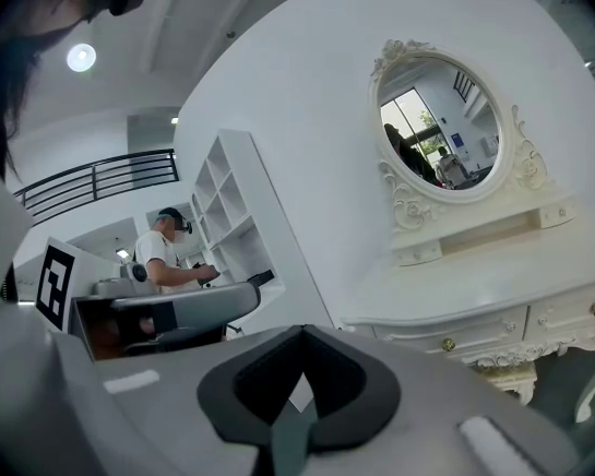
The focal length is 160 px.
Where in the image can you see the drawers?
(501, 331)

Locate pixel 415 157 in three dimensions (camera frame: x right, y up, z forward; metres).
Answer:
(0.463, 0.323, 0.528)

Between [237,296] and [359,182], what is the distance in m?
0.774

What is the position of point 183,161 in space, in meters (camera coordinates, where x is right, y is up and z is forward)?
(-1.860, 1.265, 2.272)

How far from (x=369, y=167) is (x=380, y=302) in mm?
580

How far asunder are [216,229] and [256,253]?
0.430m

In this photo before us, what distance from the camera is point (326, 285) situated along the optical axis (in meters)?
1.073

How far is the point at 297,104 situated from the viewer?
799 millimetres

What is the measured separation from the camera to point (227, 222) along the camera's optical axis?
4.910 ft

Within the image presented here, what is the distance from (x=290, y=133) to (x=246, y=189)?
0.431 meters

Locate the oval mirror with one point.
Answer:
[441,128]

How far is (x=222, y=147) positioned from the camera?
104.4 centimetres

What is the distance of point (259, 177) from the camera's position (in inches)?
41.94

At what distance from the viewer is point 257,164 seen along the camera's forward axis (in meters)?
1.082

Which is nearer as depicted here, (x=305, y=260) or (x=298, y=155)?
(x=298, y=155)

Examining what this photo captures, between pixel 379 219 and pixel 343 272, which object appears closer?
pixel 379 219

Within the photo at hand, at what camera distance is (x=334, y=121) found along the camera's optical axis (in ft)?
2.320

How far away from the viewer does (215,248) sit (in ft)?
4.969

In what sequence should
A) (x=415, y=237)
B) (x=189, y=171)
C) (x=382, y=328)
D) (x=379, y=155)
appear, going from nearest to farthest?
1. (x=382, y=328)
2. (x=415, y=237)
3. (x=379, y=155)
4. (x=189, y=171)
